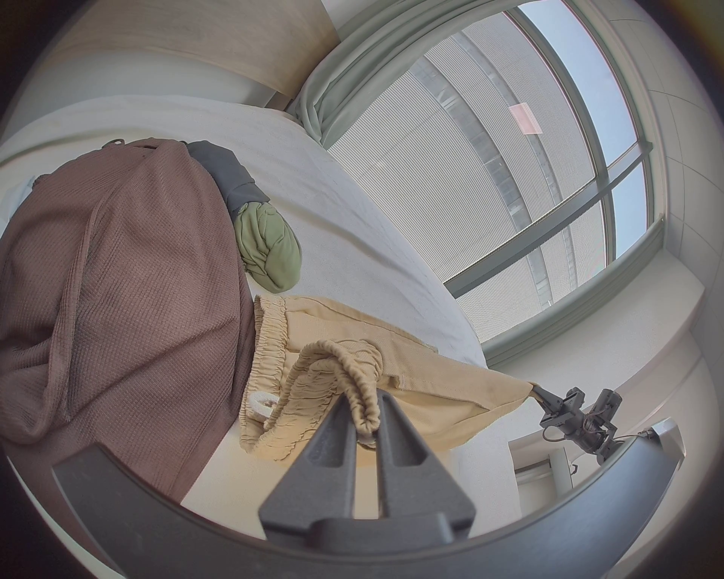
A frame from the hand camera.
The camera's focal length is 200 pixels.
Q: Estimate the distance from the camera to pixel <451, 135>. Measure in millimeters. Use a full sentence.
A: The distance from the camera to pixel <451, 135> comes out to 876 millimetres.
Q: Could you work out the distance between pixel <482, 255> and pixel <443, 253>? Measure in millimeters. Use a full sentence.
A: Measured in 3D, the distance from pixel <482, 255> to pixel <443, 253> is 320 millimetres.
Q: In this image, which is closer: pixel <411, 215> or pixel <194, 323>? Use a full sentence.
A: Of pixel <194, 323> and pixel <411, 215>, the one nearer the lens is pixel <194, 323>.
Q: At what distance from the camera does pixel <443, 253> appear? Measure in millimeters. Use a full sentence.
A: The range from the camera to pixel <443, 253> is 1342 millimetres.
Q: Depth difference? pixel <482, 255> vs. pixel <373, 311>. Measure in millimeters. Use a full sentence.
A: The additional distance from the camera to pixel <482, 255>, beyond pixel <373, 311>, is 924 millimetres.
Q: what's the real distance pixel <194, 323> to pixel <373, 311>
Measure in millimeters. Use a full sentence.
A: Measured point to point, pixel <194, 323> and pixel <373, 311> are 316 millimetres apart.
